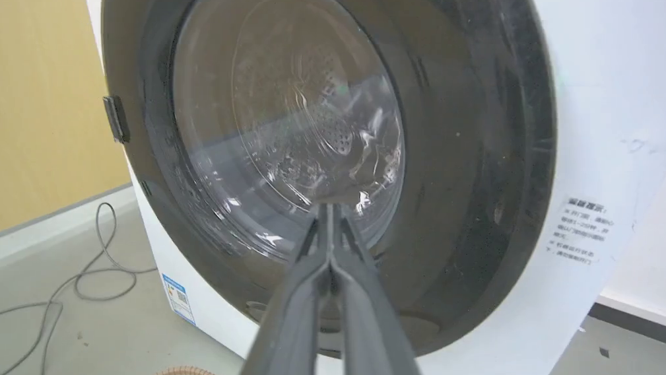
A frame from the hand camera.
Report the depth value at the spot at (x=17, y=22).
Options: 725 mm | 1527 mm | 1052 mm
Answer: 725 mm
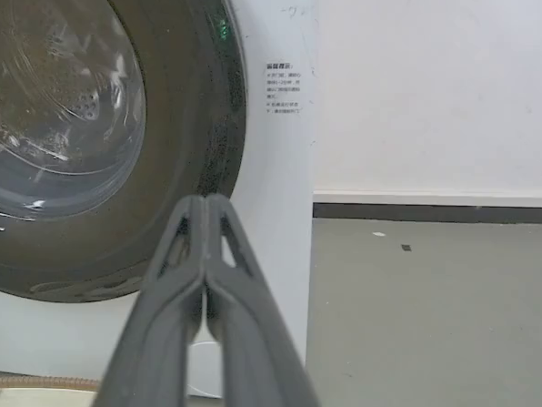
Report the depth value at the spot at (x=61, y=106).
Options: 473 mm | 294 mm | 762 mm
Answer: 473 mm
